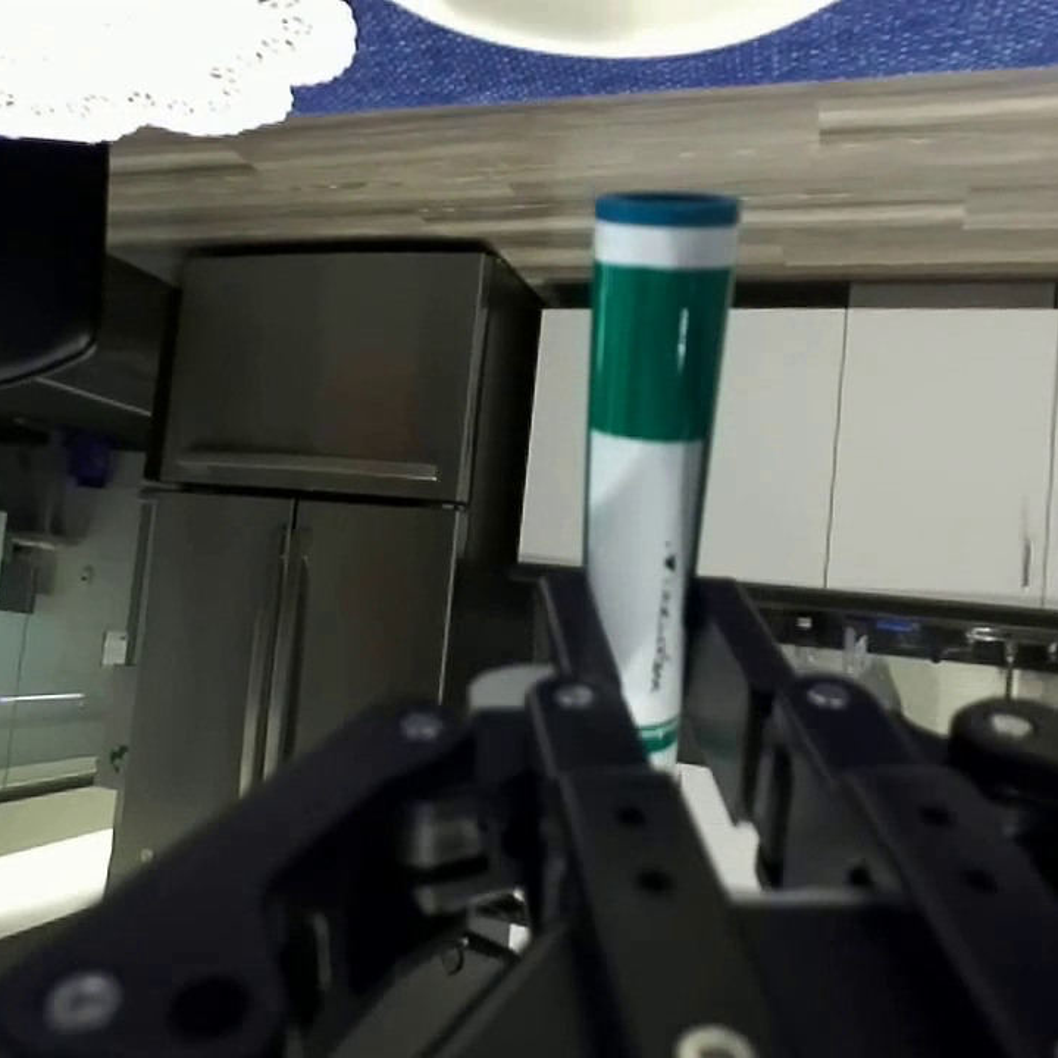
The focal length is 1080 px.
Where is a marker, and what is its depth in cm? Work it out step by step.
Location: (659, 353)
Edge pixels: (585, 476), (706, 482)
Size in pixels = √((706 − 585)² + (482 − 476)²) = 121 px
Physical size ≈ 1.7 cm
Distance = focal length × physical size ÷ size in pixels = 1080 × 1.7 ÷ 121 = 15.2 cm
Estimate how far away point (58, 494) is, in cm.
585.1
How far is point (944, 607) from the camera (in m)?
2.77
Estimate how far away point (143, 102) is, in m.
0.45
